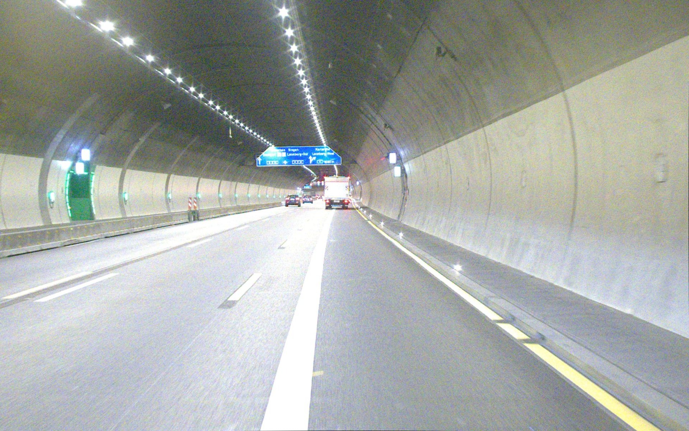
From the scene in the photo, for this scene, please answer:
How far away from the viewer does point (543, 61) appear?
20.3m

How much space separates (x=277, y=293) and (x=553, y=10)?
5.88 m

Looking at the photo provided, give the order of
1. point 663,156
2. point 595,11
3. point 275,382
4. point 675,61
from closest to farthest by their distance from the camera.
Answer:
1. point 275,382
2. point 675,61
3. point 663,156
4. point 595,11

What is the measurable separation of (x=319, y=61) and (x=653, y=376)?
45.4 metres

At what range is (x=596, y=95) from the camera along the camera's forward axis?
57.2ft

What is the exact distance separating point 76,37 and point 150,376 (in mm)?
34090

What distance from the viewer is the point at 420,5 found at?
27.2m

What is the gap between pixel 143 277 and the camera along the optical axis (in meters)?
21.8

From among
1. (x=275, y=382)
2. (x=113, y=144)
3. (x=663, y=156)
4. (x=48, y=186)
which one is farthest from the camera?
(x=113, y=144)

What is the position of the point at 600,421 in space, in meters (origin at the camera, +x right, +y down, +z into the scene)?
(1.74, 1.41, 8.32)

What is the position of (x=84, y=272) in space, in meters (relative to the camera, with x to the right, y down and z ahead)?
(-4.84, 1.15, 23.05)

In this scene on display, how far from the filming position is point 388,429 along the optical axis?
26.0 ft

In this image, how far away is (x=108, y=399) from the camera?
357 inches

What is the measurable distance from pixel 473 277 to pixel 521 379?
1149 cm

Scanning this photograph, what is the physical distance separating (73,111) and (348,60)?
1280cm

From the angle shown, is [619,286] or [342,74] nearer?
[619,286]

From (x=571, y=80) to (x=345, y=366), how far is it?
30.1 ft

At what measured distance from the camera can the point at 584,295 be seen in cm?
1742

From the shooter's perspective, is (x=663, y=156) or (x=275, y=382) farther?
(x=663, y=156)

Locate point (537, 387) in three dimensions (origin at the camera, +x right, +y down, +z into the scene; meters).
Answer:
(1.55, 1.39, 9.78)

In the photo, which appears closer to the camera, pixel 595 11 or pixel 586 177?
pixel 595 11

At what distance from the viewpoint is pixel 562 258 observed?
783 inches

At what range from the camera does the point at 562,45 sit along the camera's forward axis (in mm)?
18369
